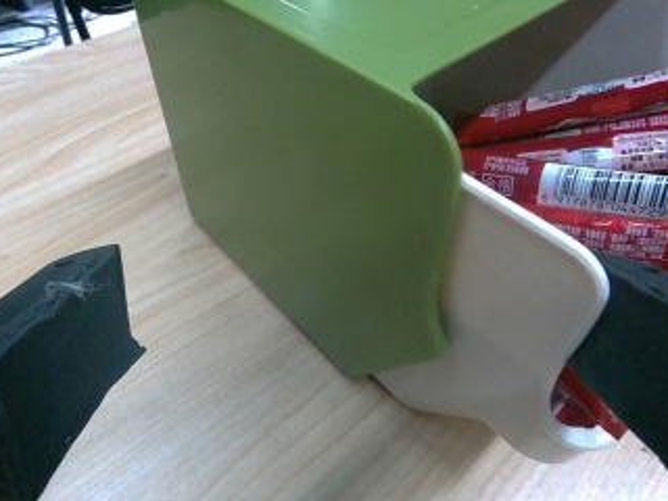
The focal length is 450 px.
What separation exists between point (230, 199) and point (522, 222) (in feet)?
0.402

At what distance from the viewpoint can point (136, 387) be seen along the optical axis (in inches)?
6.93

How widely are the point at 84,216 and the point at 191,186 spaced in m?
0.073

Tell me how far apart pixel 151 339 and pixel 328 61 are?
0.145m

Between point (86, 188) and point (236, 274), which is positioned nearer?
point (236, 274)

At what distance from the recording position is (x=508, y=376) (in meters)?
0.102

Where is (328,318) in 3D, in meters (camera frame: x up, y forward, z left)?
(-0.025, 0.165, 0.002)

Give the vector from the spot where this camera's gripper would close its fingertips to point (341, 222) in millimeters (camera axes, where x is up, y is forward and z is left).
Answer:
(14, 11, 0)

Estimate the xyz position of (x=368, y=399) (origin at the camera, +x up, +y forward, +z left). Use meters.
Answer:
(-0.059, 0.180, -0.013)

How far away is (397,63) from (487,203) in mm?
36

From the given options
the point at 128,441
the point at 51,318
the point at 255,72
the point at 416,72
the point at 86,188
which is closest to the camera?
the point at 51,318

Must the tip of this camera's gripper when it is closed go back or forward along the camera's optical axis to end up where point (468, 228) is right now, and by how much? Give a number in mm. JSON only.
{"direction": "back", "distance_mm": 26}

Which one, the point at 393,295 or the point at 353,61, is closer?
the point at 353,61

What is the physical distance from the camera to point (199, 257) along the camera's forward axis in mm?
218

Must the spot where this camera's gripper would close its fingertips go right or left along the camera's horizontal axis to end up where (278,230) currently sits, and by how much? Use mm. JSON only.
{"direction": "left", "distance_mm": 22}

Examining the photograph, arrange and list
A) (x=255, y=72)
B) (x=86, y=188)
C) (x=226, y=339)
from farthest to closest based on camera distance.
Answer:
(x=86, y=188), (x=226, y=339), (x=255, y=72)

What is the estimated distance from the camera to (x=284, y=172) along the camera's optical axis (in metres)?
0.132

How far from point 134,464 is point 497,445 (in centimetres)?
13.4

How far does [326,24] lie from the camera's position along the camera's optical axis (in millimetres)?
104

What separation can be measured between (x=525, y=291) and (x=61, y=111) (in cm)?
31.2

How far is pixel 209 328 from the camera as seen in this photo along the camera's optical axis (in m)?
0.195

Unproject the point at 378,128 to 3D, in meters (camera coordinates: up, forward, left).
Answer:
(0.025, 0.094, -0.009)

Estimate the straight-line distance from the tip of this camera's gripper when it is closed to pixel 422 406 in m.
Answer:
0.076

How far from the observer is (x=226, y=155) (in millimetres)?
157

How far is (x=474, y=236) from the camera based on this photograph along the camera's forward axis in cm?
8.6

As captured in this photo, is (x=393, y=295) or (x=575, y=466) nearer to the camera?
(x=393, y=295)

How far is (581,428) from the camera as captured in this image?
108 mm
